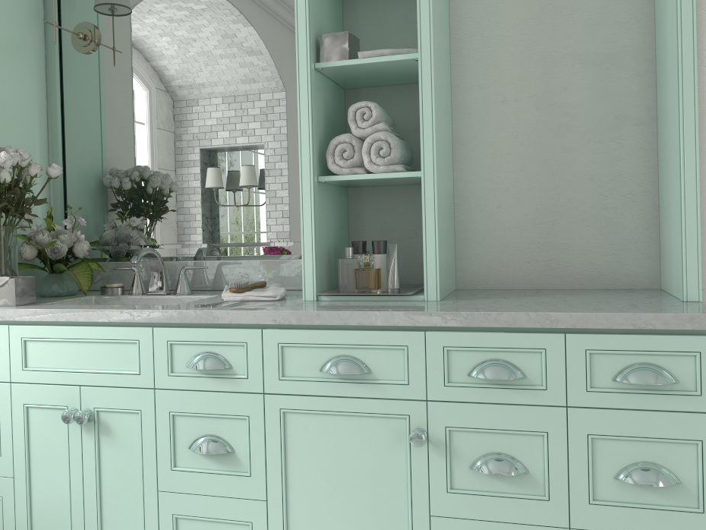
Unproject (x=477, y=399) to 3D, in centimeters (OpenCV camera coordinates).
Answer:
(37, 40, 202)

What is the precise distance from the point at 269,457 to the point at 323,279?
0.67 m

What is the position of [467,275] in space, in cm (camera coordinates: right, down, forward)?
(46, 4, 272)

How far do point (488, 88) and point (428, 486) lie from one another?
153 centimetres

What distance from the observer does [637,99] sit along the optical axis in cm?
251

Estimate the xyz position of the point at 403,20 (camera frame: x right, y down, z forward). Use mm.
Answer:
(208, -1005, 2734)

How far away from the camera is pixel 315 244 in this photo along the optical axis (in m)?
2.44

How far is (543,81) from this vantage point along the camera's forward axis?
2.60m

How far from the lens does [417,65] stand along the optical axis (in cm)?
244

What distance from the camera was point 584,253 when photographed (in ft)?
8.51

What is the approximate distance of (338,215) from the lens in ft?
8.92

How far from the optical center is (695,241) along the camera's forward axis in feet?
6.84

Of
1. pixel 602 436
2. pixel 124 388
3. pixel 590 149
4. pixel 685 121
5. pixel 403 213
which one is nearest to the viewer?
pixel 602 436

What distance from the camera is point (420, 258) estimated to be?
2771 millimetres

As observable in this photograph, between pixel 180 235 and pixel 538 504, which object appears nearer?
pixel 538 504

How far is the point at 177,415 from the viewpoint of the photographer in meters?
2.31

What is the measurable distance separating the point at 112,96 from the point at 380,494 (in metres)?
2.18

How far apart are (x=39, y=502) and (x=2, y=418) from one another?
13.1 inches

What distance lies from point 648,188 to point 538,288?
0.55 m

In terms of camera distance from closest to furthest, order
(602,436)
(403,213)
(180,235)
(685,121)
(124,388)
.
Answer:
(602,436) < (685,121) < (124,388) < (403,213) < (180,235)

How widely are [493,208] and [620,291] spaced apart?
572 mm

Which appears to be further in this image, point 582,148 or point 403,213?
point 403,213

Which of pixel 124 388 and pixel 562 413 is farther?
pixel 124 388
